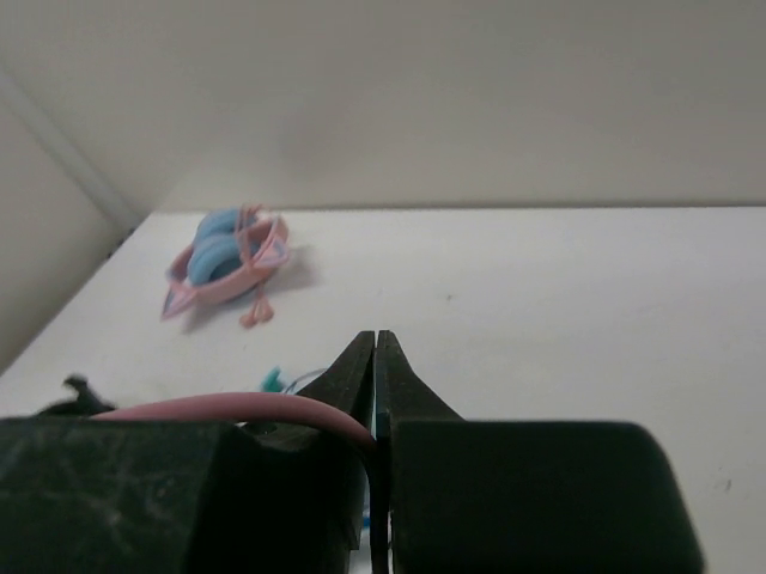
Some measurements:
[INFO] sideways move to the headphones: left: 18.1 centimetres
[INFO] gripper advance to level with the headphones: 30.7 centimetres
